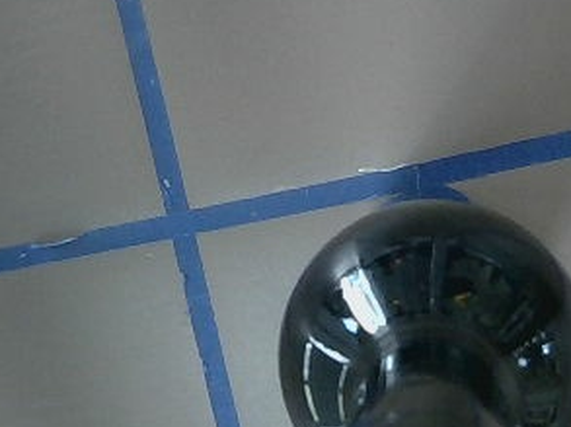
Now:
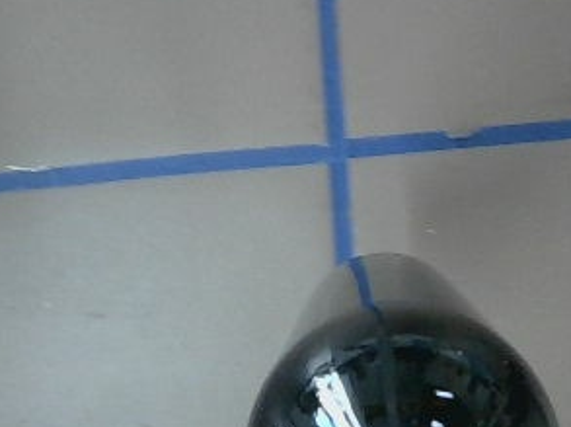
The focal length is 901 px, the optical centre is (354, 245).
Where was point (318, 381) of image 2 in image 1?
moved
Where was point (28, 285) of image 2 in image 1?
hidden
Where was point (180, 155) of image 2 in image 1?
out of view
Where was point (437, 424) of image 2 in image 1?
moved
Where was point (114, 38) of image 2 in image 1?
out of view
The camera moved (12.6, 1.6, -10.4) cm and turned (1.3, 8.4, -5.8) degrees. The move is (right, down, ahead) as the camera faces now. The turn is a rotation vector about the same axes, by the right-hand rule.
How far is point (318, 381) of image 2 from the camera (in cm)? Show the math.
Same point in image 1: it moved, so can't triangulate
Depth by eye ≈ 20.1 cm
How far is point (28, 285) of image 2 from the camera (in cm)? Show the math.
Same point in image 1: hidden, so can't triangulate
Depth by eye ≈ 46.3 cm
